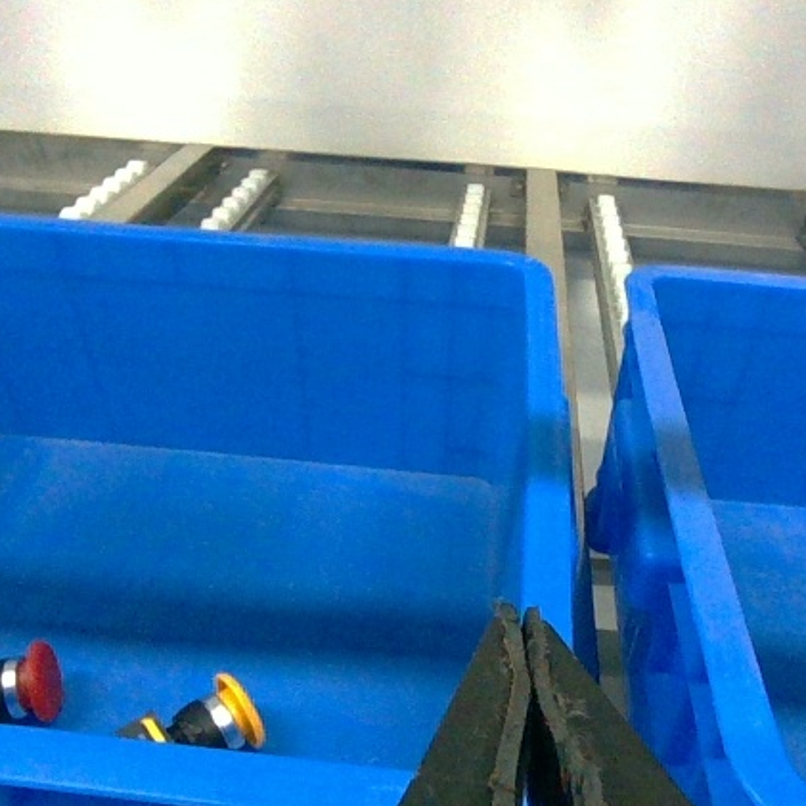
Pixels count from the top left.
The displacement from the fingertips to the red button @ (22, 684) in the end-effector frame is 0.203 meters left, 0.188 meters down and 0.177 meters forward.
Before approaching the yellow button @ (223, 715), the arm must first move 0.109 meters left and 0.193 meters down.
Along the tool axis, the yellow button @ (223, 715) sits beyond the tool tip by 0.165 meters.
